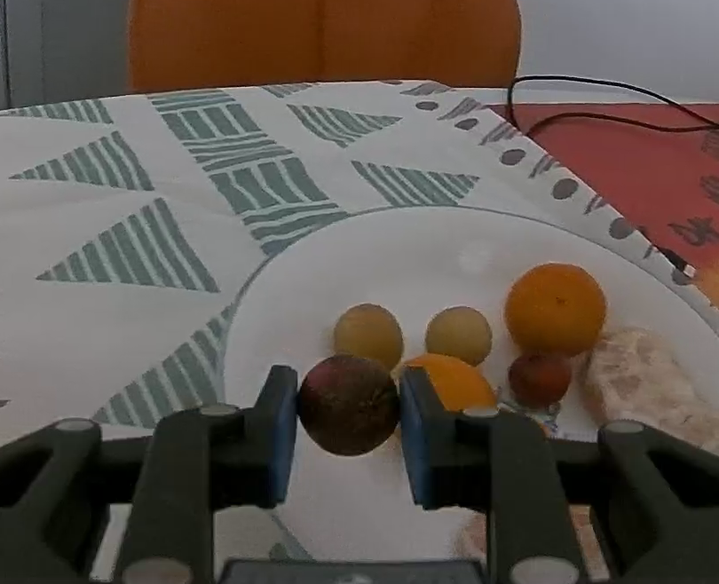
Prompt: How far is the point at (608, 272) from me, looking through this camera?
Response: 28.4 cm.

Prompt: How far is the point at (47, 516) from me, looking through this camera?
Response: 6.9 cm.

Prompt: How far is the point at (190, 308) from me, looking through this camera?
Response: 26.4 cm.

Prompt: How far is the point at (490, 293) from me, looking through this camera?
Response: 28.4 cm.

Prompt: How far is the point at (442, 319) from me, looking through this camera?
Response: 25.5 cm.

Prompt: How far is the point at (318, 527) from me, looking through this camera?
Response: 17.0 cm.

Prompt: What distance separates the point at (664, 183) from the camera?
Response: 46.7 cm.

